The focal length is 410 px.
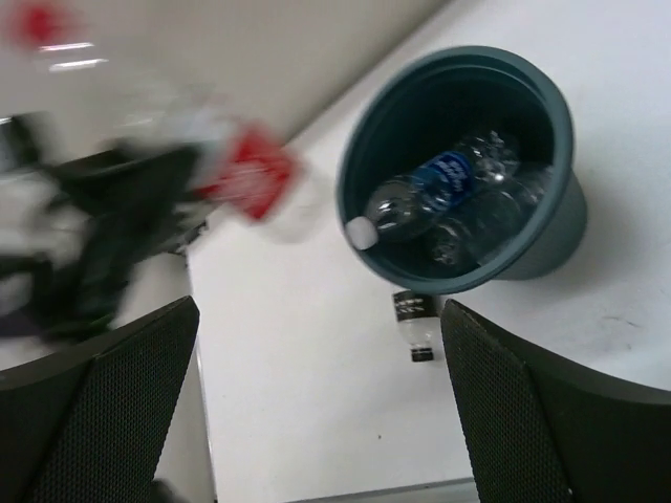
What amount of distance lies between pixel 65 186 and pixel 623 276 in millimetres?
562

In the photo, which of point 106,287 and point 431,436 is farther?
point 431,436

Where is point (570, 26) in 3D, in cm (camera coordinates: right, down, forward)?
(31.9, -31.4, 55.0)

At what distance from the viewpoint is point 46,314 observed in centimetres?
31.7

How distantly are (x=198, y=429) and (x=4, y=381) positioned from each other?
1.078 metres

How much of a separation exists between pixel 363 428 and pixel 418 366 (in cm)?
15.3

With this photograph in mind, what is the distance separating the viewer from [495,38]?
24.40 inches

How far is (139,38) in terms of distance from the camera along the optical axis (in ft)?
2.013

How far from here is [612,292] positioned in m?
0.478

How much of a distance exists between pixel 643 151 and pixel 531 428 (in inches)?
21.13

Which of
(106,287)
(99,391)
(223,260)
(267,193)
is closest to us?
(99,391)

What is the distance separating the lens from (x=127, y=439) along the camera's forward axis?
0.101 m

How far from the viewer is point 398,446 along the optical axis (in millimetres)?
636

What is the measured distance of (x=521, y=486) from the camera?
0.084 m

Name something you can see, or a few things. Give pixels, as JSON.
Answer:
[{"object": "bin", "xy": [545, 231]}]

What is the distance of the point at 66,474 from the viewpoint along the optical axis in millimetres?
79

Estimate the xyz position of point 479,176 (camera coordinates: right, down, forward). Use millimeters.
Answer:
(162, -92, 461)

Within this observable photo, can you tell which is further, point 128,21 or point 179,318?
point 128,21
